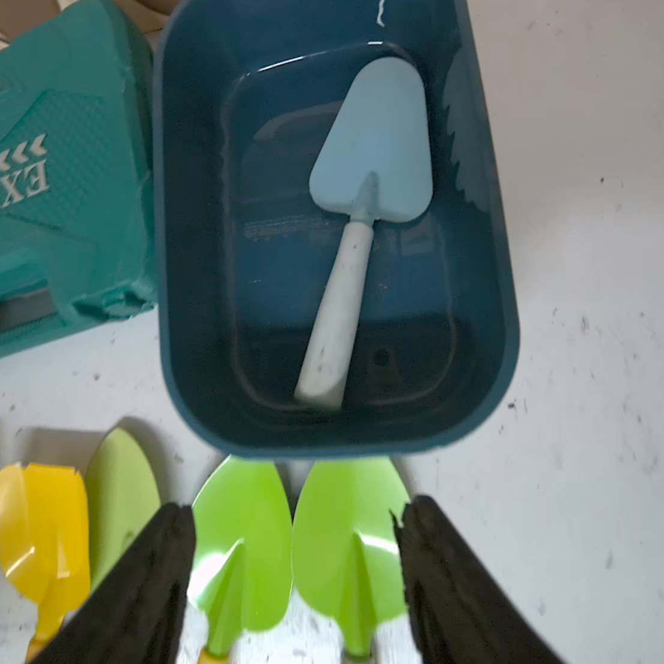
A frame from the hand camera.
Seen from the wrist camera, if the arm fetches the shovel and brings it back to the gripper's starting point, is the trip back a move to the left?
yes

If the next step is grabbing the shovel, which way, right or left in the camera image, should the gripper head?
right

As a diptych made by cutting this image in two, which panel omits the part of the storage box at 190,225, right or left?
right

